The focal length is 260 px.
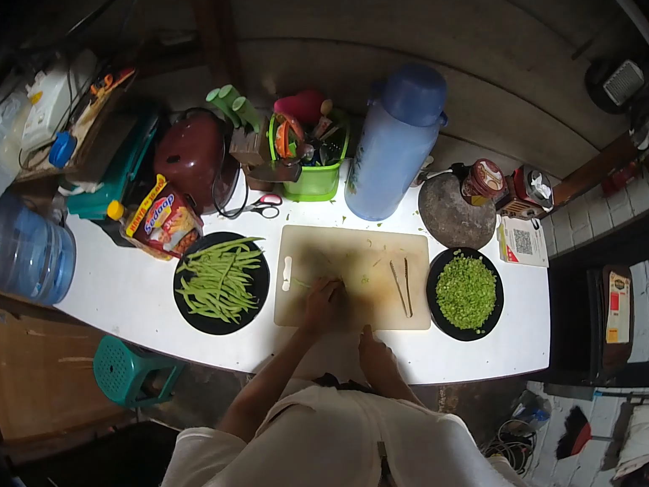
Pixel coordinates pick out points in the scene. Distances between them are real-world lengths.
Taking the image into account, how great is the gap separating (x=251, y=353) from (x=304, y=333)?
14.4cm

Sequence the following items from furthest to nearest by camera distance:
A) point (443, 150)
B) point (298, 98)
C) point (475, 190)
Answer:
point (443, 150), point (475, 190), point (298, 98)

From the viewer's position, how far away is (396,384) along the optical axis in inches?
15.16

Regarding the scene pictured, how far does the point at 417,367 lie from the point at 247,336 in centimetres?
37.9

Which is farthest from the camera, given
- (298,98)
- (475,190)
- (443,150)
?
(443,150)

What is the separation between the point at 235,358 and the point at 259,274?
0.624 feet

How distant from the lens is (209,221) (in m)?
0.593

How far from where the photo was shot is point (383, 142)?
0.391 meters

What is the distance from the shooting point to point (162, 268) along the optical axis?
523mm

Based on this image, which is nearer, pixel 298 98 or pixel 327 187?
pixel 298 98

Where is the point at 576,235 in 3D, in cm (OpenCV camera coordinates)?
(160.9, -9.2, 107.1)

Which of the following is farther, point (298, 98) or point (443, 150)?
point (443, 150)

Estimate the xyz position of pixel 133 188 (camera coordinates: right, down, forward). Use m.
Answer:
(-0.410, -0.124, 0.436)

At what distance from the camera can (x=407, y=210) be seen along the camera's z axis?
63.6cm

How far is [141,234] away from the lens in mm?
415

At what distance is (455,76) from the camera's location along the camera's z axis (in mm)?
366

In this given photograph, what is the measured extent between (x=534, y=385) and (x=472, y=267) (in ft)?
4.800

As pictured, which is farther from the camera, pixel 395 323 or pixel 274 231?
pixel 274 231

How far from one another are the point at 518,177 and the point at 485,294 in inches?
13.66

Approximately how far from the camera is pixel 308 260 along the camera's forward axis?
22.46 inches

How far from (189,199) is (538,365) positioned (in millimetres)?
1023

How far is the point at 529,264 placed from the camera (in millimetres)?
592

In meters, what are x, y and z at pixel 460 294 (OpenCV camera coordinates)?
(0.302, 0.112, 0.512)
